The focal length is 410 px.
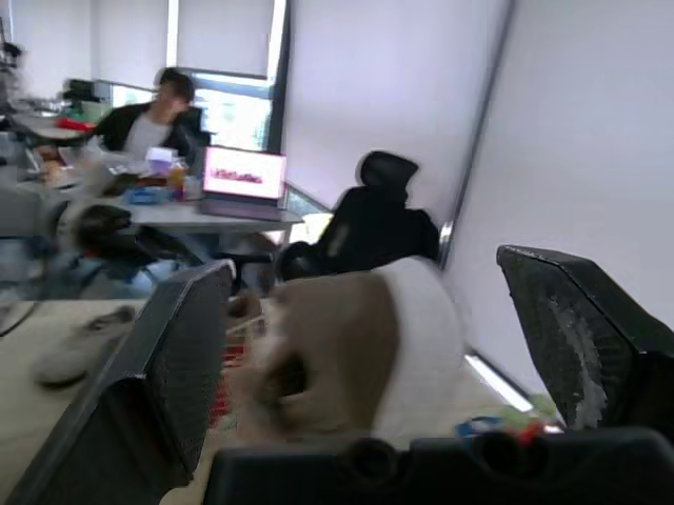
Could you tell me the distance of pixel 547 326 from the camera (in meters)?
0.082

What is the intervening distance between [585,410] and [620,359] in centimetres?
1.4

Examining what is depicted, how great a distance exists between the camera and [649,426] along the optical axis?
0.205 ft

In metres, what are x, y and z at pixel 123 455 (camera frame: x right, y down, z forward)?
(-0.032, 0.031, 0.061)

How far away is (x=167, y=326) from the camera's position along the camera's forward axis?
0.069 m

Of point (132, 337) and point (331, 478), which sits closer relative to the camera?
point (331, 478)

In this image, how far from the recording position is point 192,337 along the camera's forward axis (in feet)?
0.254

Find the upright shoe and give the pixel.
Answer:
(86, 349)

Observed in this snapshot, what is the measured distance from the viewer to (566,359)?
0.075 m

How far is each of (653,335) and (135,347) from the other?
0.264 ft

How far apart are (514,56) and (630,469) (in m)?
1.173

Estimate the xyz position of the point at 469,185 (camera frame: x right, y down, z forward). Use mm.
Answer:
(372, -185, 1162)

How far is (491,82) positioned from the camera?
3.574ft

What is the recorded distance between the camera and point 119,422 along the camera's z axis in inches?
2.37

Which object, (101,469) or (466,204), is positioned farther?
(466,204)

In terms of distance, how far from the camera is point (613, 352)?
0.209 ft

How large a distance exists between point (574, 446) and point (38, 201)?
0.539m
